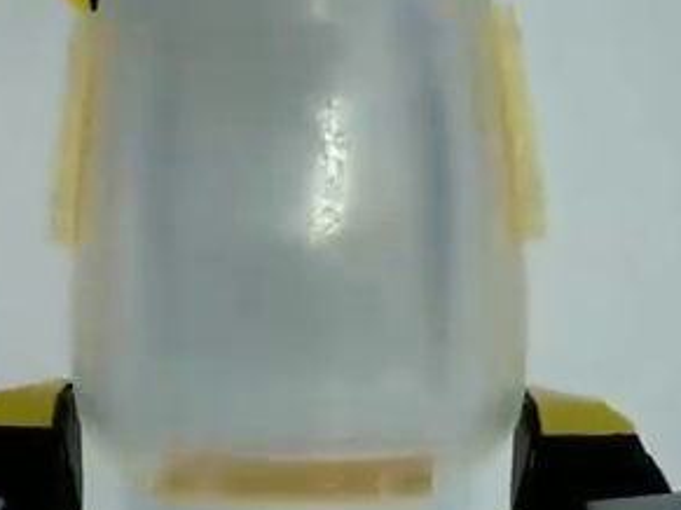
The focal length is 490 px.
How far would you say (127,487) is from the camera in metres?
0.172

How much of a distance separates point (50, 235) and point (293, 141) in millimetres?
109

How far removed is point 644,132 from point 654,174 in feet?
0.064

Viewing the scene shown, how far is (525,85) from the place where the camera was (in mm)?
187

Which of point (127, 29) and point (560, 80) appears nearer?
point (127, 29)

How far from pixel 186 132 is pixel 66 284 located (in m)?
0.082

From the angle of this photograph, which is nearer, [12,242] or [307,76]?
[307,76]

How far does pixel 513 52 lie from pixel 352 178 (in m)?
0.100

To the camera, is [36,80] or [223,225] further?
[36,80]

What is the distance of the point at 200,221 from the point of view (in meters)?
0.147

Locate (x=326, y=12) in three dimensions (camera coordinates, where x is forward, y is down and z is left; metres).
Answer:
(0.149, -0.079, 0.003)

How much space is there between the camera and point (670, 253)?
0.189 m

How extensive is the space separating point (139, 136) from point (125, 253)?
38 mm

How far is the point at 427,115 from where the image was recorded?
0.150 meters

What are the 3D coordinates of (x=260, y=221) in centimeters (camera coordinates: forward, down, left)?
(14.7, -1.0, 2.4)

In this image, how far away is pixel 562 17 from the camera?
19.0 centimetres

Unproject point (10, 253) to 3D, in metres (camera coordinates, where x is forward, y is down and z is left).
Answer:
(0.174, 0.004, 0.136)

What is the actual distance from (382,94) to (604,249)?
0.378 ft

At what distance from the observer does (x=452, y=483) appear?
18.0cm

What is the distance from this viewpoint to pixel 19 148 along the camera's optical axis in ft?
0.575

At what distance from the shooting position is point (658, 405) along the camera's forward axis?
0.186m
